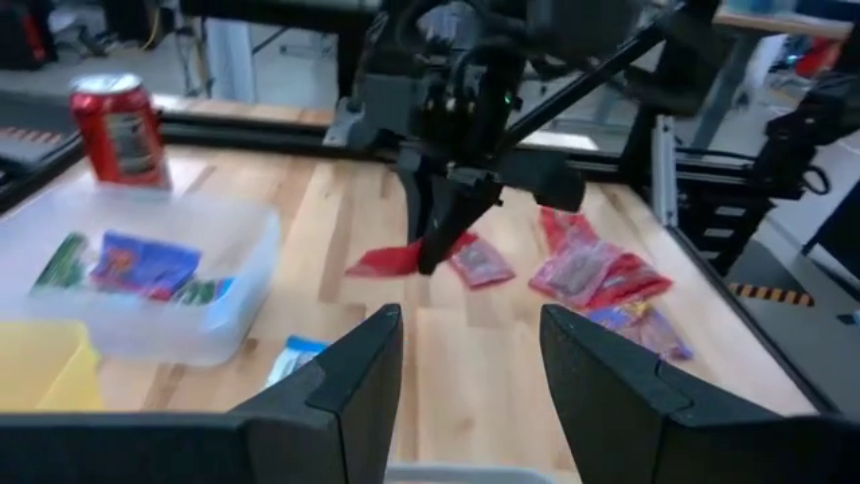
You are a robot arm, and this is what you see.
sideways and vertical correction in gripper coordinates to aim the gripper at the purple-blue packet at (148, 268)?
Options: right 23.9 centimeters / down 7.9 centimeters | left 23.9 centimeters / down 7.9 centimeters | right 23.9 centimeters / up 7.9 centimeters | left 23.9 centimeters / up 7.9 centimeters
left 23.9 centimeters / down 7.9 centimeters
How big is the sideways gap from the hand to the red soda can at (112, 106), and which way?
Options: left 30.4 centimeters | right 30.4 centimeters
left 30.4 centimeters
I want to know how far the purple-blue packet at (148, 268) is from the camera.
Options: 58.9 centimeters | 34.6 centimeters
34.6 centimeters
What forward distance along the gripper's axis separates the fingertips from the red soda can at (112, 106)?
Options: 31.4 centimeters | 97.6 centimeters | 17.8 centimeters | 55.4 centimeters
31.4 centimeters
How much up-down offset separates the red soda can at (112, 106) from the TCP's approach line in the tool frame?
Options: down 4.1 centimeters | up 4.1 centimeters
up 4.1 centimeters
